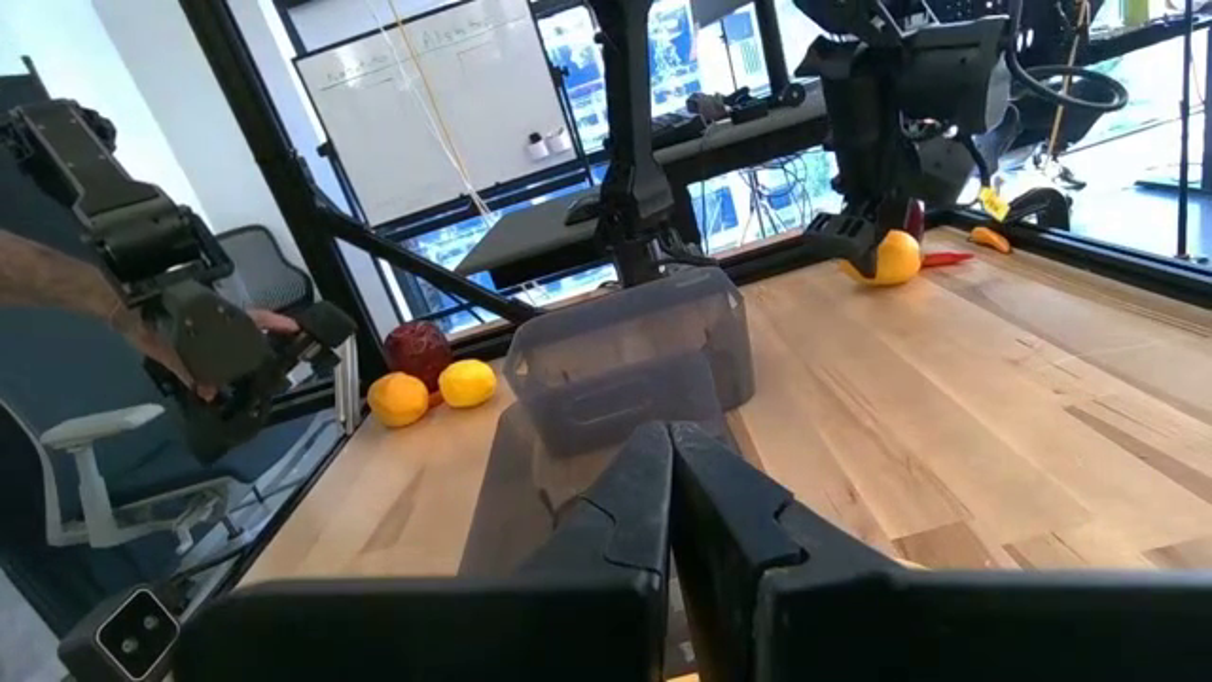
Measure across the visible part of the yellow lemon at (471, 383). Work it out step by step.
Real size: about 5.7 cm
Edges: (440, 383), (495, 383)
Size in the image = 495 - 440 = 55 px
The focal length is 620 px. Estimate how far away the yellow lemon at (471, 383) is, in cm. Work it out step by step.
Distance from the camera = focal length * real size / size in the image = 620 * 5.7 / 55 = 64.3 cm
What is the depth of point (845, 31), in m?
0.458
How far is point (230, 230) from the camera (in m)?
3.266
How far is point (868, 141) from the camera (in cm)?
49.8
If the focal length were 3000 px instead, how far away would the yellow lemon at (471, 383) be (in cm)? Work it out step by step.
Distance from the camera = focal length * real size / size in the image = 3000 * 5.7 / 55 = 310.9 cm
